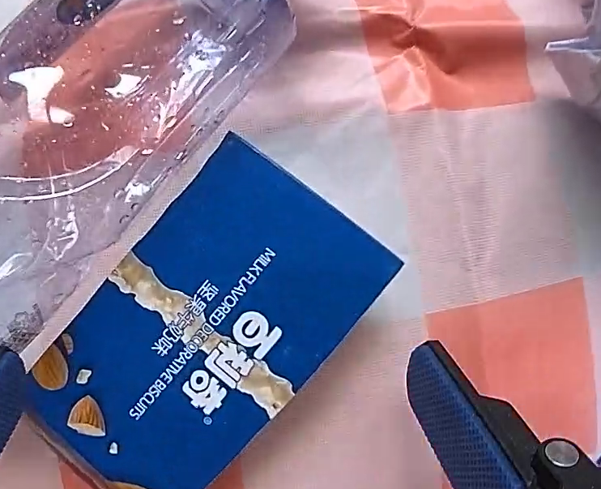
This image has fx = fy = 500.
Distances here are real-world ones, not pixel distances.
From pixel (53, 125) to pixel (392, 177) it is 9.0cm.
The estimated depth of pixel (53, 125) from the camera is 9.8cm.
For pixel (143, 324) versus pixel (540, 256), closer to the camera is pixel (143, 324).
Checking pixel (392, 177) against pixel (57, 79), the farther from the camera turns out to be pixel (392, 177).
In the depth comparison of pixel (59, 10) and pixel (430, 295), the closer one is pixel (59, 10).
Pixel (59, 10) and pixel (430, 295) sit about 12.0cm from each other.
